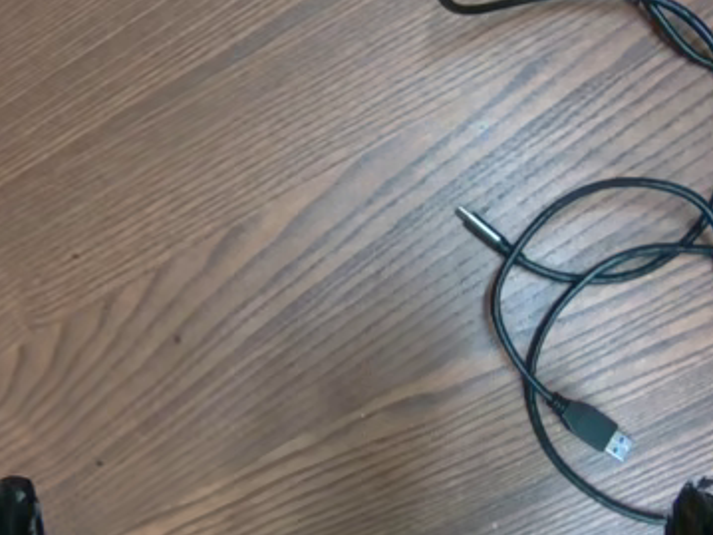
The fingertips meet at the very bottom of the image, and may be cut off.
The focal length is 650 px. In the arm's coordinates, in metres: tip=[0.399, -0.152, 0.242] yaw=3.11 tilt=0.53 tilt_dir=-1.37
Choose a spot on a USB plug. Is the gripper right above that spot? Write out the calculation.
USB plug: pixel (588, 424)
Going straight down, the gripper lands at: (423, 383)
Offset right in the picture ≈ 0.082 m
Offset up in the picture ≈ -0.017 m
Picture right, in the arm's axes = (cos(yaw), sin(yaw)) = (cos(3.11), sin(3.11)) = (-1.000, 0.032)
Picture up, in the arm's axes = (-sin(yaw), cos(yaw)) = (-0.032, -1.000)
Move = offset right × picture right + offset up × picture up = 0.082 × (-1.000, 0.032) + (-0.017) × (-0.032, -1.000) = (-0.081, 0.020) m
New position = tip + move = (0.399, -0.152) + (-0.081, 0.020) = (0.318, -0.132) m
Distance to move = √((-0.081)² + 0.020²) = 0.083 m
Lined up (within 0.02 m)? 0.083 ≥ 0.02, so no
